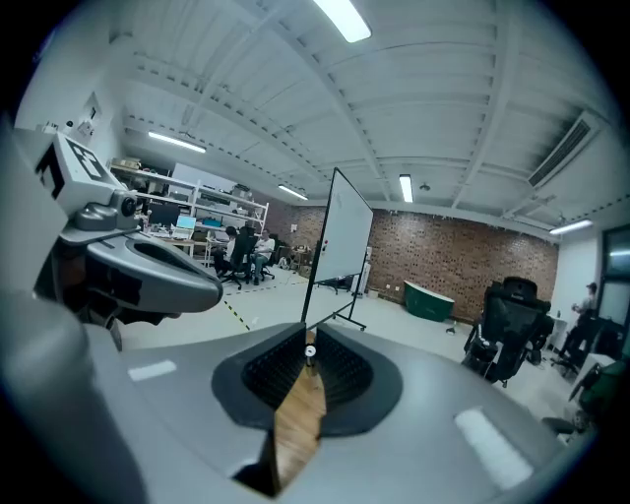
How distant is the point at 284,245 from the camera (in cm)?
572.6

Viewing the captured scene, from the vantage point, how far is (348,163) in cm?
284.7

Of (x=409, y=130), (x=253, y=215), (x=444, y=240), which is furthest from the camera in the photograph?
(x=253, y=215)

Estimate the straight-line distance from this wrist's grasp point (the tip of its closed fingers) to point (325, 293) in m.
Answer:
3.508

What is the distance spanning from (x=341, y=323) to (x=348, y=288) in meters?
2.044

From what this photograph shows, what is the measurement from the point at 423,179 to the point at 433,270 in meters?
2.190

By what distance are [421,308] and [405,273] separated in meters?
1.062

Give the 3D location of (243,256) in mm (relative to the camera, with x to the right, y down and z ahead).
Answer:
(-1280, 111, 2568)

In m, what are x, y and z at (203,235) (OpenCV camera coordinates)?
(-2.623, -0.349, 3.051)

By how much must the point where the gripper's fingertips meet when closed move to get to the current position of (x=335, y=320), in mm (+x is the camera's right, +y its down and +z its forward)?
(347, 1052, 2093)

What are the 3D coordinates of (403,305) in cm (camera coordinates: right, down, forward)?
(235.5, 145.7, 343.3)

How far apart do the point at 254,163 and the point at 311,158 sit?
5.658ft

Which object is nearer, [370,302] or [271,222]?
[370,302]

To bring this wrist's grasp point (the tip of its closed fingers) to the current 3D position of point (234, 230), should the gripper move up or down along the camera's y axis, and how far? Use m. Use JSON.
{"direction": "up", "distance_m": 0.394}

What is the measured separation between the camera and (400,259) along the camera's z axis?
143.74 inches

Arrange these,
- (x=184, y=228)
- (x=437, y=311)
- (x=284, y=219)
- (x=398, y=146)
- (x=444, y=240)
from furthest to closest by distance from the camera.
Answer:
(x=284, y=219), (x=444, y=240), (x=437, y=311), (x=184, y=228), (x=398, y=146)

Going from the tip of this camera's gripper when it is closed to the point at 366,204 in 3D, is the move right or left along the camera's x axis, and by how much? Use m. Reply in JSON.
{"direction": "right", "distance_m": 0.655}

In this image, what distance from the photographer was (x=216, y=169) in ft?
10.875

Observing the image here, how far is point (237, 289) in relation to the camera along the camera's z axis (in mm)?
2531

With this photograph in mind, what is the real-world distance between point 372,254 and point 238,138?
4.381 m

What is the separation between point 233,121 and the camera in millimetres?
1705

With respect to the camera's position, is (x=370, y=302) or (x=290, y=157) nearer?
(x=290, y=157)

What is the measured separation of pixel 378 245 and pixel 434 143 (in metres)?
2.872

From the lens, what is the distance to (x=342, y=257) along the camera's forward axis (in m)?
1.411

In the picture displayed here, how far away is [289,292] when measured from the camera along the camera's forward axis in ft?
10.071

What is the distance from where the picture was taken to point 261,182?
174.45 inches

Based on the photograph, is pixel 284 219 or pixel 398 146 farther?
pixel 284 219
